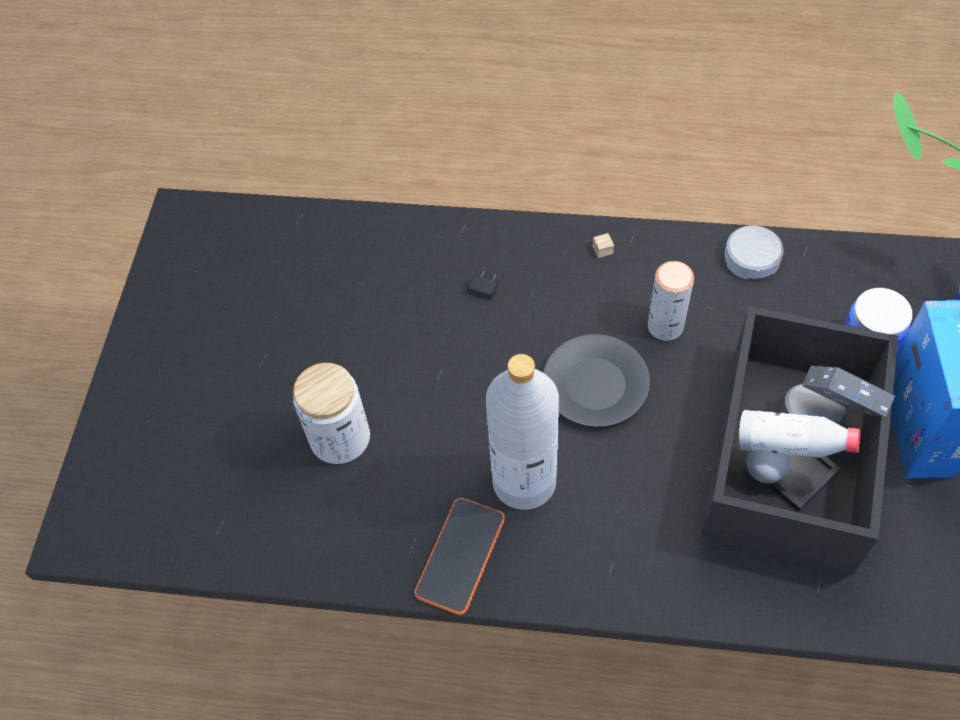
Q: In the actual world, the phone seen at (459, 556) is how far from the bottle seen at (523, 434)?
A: Straight line: 0.24 metres.
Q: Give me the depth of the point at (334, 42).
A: Somewhere near 2.87 metres.
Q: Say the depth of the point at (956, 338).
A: About 1.36 metres.
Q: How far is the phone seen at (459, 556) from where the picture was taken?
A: About 1.44 metres.
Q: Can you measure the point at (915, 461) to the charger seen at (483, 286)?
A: Just about 0.66 metres.
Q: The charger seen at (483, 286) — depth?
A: Approximately 1.66 metres.
